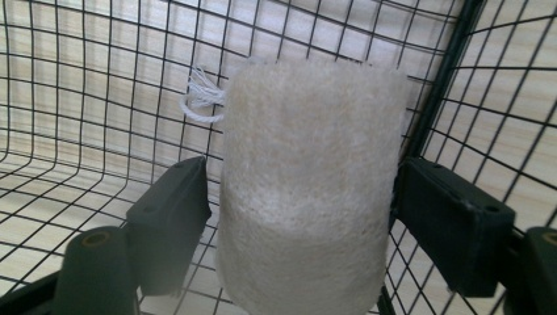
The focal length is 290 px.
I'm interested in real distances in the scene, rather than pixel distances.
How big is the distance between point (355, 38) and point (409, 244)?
0.354ft

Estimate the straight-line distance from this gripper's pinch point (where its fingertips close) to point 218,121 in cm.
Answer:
5.2

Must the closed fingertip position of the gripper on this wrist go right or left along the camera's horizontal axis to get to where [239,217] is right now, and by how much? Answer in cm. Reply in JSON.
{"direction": "left", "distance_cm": 1.9}

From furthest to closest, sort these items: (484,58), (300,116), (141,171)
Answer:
1. (141,171)
2. (484,58)
3. (300,116)

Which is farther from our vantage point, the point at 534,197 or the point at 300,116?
the point at 534,197

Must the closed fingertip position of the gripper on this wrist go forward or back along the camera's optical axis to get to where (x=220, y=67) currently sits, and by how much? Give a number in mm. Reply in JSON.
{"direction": "forward", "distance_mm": 18}

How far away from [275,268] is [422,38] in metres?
0.11

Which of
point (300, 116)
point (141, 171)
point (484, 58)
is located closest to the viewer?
point (300, 116)

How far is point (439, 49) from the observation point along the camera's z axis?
0.394 feet

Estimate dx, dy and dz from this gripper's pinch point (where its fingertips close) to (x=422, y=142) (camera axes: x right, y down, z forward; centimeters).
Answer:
(5.8, -1.6, 1.9)

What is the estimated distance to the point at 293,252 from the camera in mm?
71

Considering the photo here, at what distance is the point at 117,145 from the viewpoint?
0.15 metres

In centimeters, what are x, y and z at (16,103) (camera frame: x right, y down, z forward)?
(-13.4, -2.8, 14.5)

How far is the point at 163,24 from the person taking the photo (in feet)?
0.42

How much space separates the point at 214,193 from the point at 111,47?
0.278 ft

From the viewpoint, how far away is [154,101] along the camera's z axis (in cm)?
13.9

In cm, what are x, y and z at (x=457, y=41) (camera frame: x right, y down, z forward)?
(7.5, -4.9, 11.8)

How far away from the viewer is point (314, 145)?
0.216ft

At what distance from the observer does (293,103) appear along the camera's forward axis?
65 millimetres

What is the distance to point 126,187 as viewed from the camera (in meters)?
0.15

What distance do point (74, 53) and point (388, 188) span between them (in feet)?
0.50

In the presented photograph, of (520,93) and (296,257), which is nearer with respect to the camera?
(296,257)

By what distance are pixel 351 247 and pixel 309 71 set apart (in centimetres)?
4.4

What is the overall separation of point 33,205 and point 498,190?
250 mm

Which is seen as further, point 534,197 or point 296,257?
point 534,197

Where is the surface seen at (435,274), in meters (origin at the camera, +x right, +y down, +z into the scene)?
(0.087, 0.064, 0.156)

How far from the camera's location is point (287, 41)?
12.4cm
